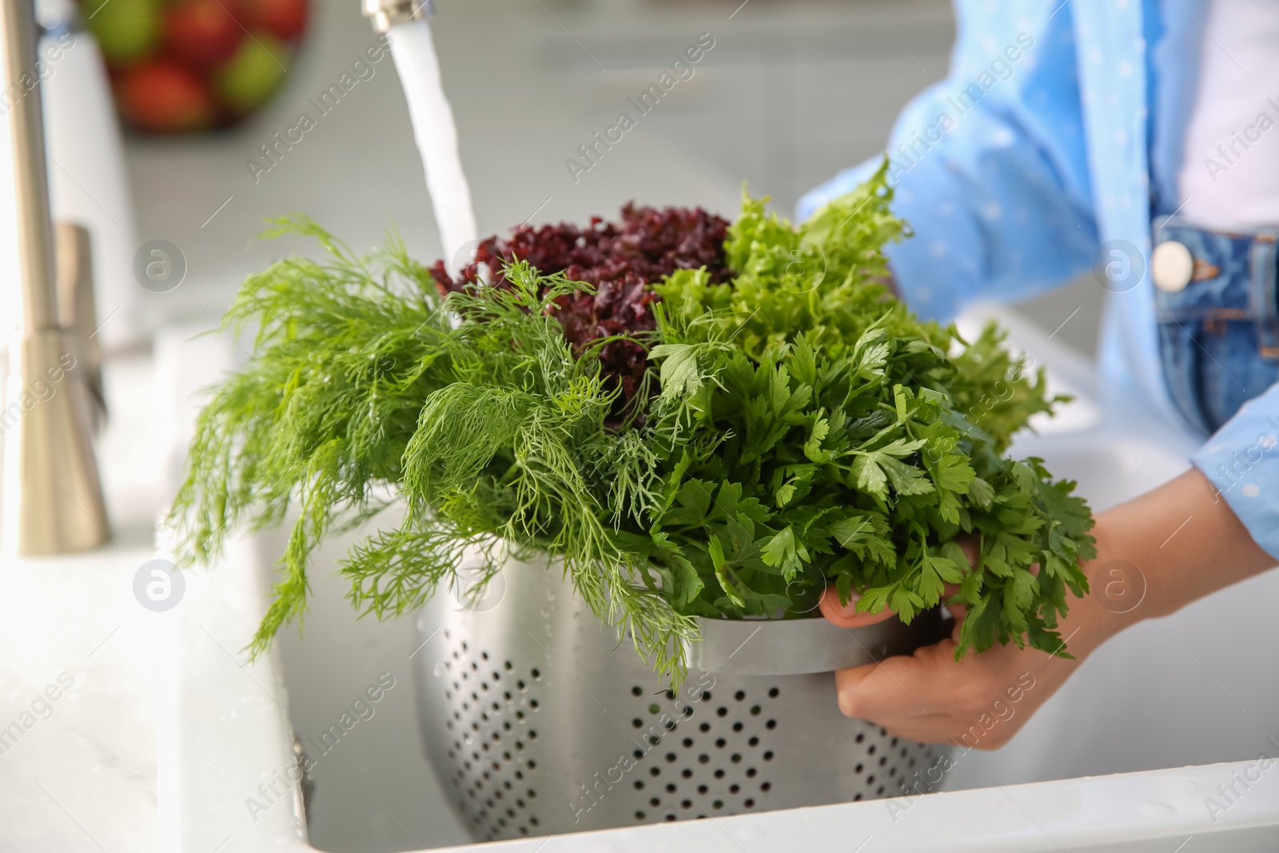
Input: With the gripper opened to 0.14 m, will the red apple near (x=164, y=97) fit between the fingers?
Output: Yes.
